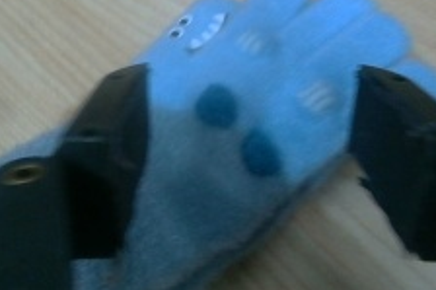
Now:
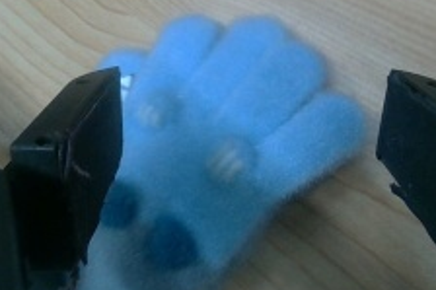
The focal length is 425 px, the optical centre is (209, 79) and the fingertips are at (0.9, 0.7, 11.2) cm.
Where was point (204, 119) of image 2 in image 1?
[298, 60]
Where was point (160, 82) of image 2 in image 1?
[259, 22]
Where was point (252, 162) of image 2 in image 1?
[341, 101]
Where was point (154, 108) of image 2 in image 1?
[257, 38]
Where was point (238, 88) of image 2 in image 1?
[331, 41]
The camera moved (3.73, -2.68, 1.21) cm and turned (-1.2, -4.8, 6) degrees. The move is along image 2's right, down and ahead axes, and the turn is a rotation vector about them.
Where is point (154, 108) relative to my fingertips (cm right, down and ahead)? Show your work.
In image 1: (257, 38)
Lens distortion: small
With the camera's turn undone = (257, 38) rotated by (1.2, 4.8, -6) degrees = (288, 22)
Shift in x = 288 - 154 = 134 px
Pixels from centre = 288 - 209 = 79 px
Depth = (focal length * move right - pixels from centre * move ahead) / shift = (425 * 3.73 - 79 * 1.21) / 134 = (1585.25 - 95.59) / 134 = 1489.66 / 134 = 11.1 cm
Right of the camera = (x - centre x) * depth / focal length = (154 - 209) * 11.1 / 425 = -1.4 cm
Down from the camera = (y - centre y) * depth / focal length = (108 - 79) * 11.1 / 425 = 0.8 cm
Offset = (right, down, depth) - fingertips = (-1.4, 0.8, 11.1) - (0.9, 0.7, 11.2) = (-2.3, 0.1, -0.1) cm
Between the fingers? maybe
